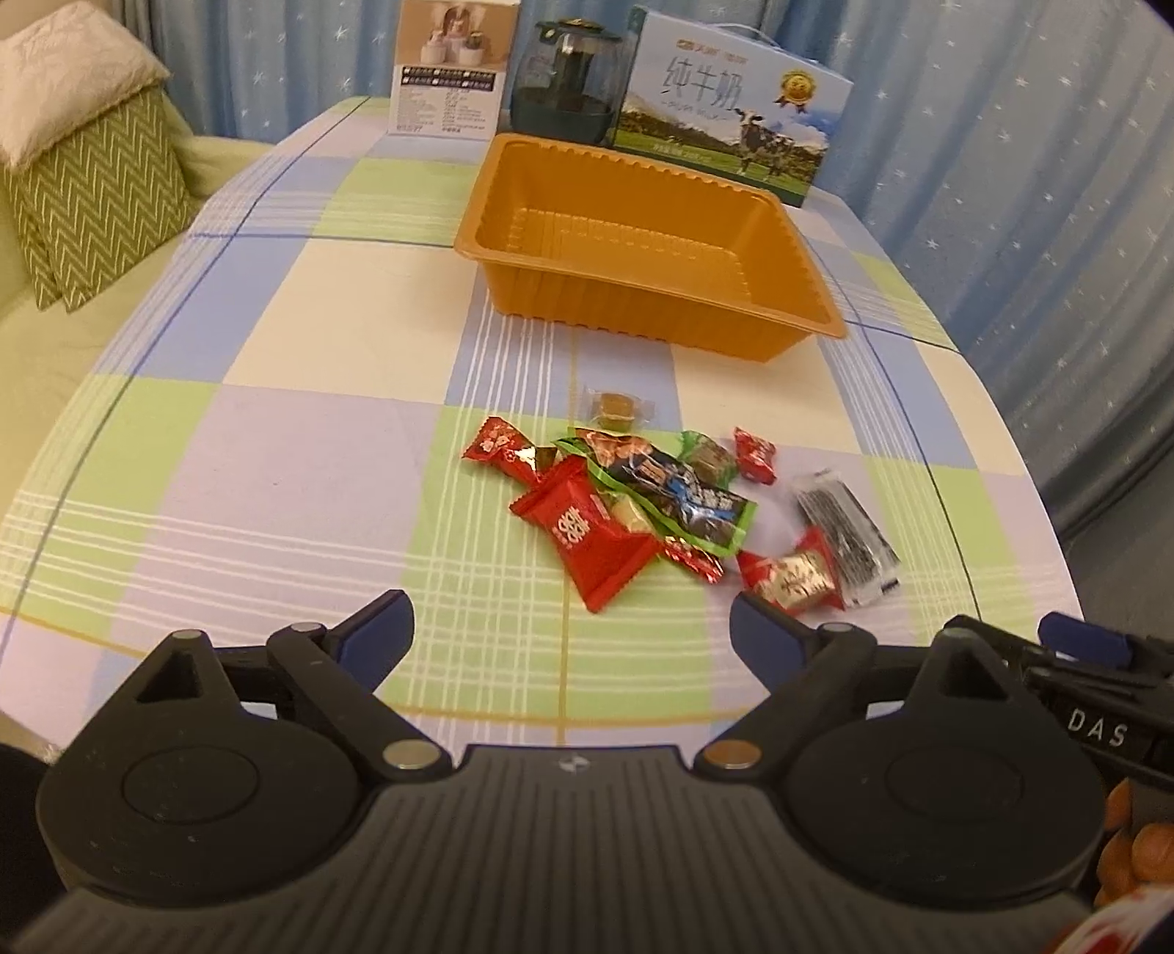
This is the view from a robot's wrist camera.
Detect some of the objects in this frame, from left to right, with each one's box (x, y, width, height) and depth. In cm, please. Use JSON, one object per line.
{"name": "white brown box", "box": [390, 0, 129, 140], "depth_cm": 50.7}
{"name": "orange plastic bin", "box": [454, 134, 392, 227], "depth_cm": 46.3}
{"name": "red snack packet", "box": [462, 416, 91, 71], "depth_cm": 28.7}
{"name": "glass teapot", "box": [510, 18, 113, 127], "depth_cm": 53.0}
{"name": "red snack packet", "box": [511, 456, 149, 157], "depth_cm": 25.2}
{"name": "black green snack packet", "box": [555, 429, 201, 128], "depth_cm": 27.3}
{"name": "small brown candy", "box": [593, 392, 44, 39], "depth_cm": 32.9}
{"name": "red snack packet", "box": [661, 536, 63, 47], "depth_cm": 27.4}
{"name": "black green snack packet", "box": [679, 431, 59, 58], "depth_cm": 31.2}
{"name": "red snack packet", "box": [734, 428, 42, 57], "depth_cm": 31.9}
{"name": "red snack packet", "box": [737, 526, 107, 88], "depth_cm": 26.0}

